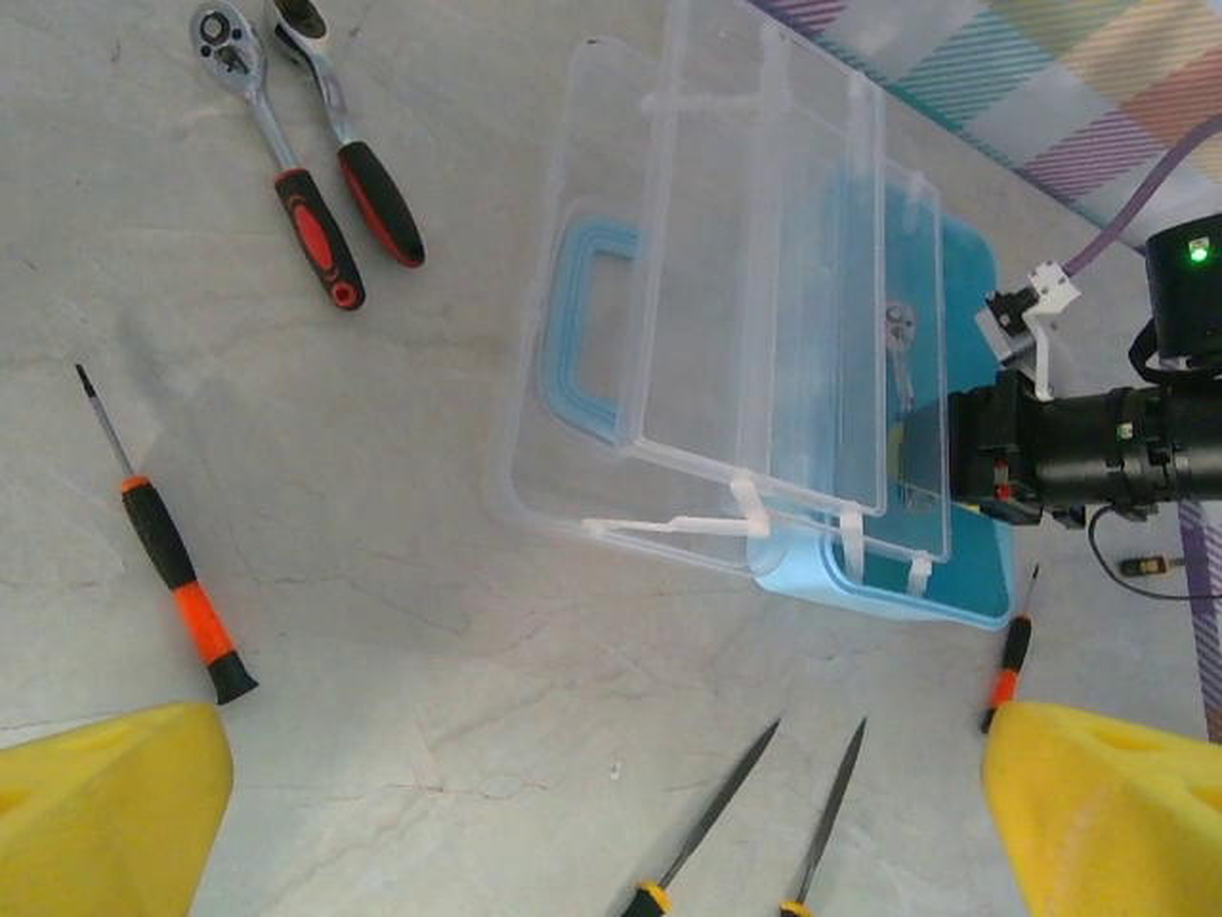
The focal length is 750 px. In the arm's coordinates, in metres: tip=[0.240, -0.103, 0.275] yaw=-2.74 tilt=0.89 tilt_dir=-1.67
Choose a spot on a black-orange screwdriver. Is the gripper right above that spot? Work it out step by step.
Black-orange screwdriver: pixel (155, 526)
Spot straight below the gripper: (284, 710)
Error right in the picture ≈ -0.056 m
Error up in the picture ≈ 0.068 m
Picture right, in the arm's axes = (cos(yaw), sin(yaw)) = (cos(-2.74), sin(-2.74)) = (-0.920, -0.391)
Picture up, in the arm's axes = (-sin(yaw), cos(yaw)) = (0.391, -0.920)
Move = error right × picture right + error up × picture up = -0.056 × (-0.920, -0.391) + 0.068 × (0.391, -0.920) = (0.078, -0.041) m
Goal = tip + move = (0.240, -0.103) + (0.078, -0.041) = (0.318, -0.144) m
Length of the move = √(0.078² + (-0.041)²) = 0.088 m
Lined up (within 0.02 m)? 0.088 ≥ 0.02, so no
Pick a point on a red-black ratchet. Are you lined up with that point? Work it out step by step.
Red-black ratchet: pixel (226, 42)
Spot straight below the gripper: (284, 710)
Error right in the picture ≈ -0.061 m
Error up in the picture ≈ 0.289 m
Picture right, in the arm's axes = (cos(yaw), sin(yaw)) = (cos(-2.74), sin(-2.74)) = (-0.920, -0.391)
Picture up, in the arm's axes = (-sin(yaw), cos(yaw)) = (0.391, -0.920)
Move = error right × picture right + error up × picture up = -0.061 × (-0.920, -0.391) + 0.289 × (0.391, -0.920) = (0.169, -0.242) m
Goal = tip + move = (0.240, -0.103) + (0.169, -0.242) = (0.409, -0.345) m
Length of the move = √(0.169² + (-0.242)²) = 0.295 m
Lined up (within 0.02 m)? 0.295 ≥ 0.02, so no
